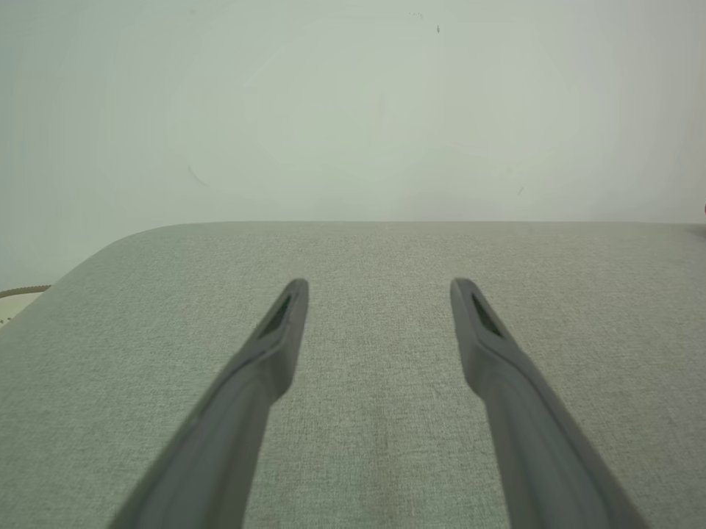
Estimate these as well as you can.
Prompt: What's the camera's distance to pixel (446, 181)? Report lengths in cm. Answer in JSON.
Response: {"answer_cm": 59.7}

Prompt: Please compute the straight-line distance between pixel (403, 224) and pixel (368, 447). Report lengths in cm. Answer in JSON.
Response: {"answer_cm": 29.1}

Prompt: In this image, is pixel (368, 447) over 40 centimeters away from the camera? Answer in JSON.
Response: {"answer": false}

Prompt: Which is the far one, pixel (197, 373) or pixel (403, 224)? Answer in JSON.
Response: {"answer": "pixel (403, 224)"}

Prompt: what is distance of pixel (648, 315) to the camera
Report lengths in cm. Answer in JSON.
Response: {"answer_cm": 26.9}

Prompt: depth of pixel (41, 124)
Report lengths in cm. Answer in JSON.
Response: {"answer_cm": 55.3}

Prompt: Using depth, how far is pixel (648, 315) from pixel (537, 90)? Report lengths in cm. Answer in JSON.
Response: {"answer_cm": 41.5}

